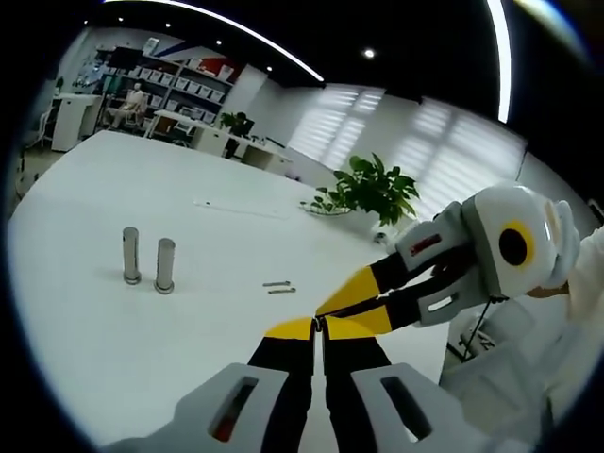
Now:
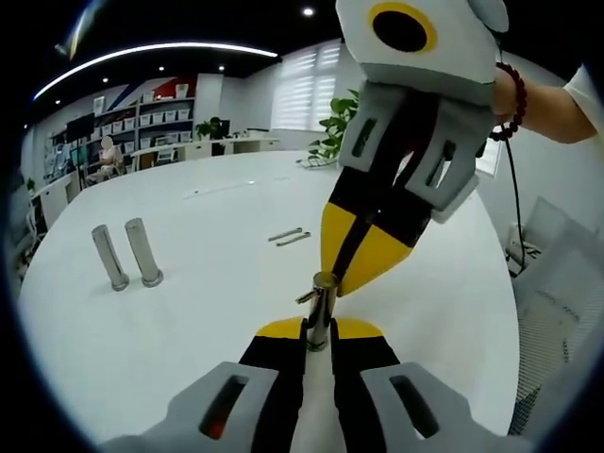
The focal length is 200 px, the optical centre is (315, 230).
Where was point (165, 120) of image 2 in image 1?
[198, 93]
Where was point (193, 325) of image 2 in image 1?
[198, 339]
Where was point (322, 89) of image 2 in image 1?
[349, 130]
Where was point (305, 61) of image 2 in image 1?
[345, 97]
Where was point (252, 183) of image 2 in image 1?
[257, 213]
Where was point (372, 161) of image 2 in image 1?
moved
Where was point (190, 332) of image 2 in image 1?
[195, 345]
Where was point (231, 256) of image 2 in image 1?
[232, 289]
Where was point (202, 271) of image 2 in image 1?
[207, 295]
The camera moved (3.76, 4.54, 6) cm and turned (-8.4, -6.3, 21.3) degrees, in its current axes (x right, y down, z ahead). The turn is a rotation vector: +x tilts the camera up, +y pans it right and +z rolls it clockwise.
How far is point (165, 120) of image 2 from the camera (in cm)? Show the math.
Match in image 1: (198, 93)
Lens distortion: too large to triangulate
Estimated depth ~ 308.8 cm
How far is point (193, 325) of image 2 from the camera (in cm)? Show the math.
Match in image 1: (198, 339)
Lens distortion: too large to triangulate
Estimated depth ~ 12.0 cm
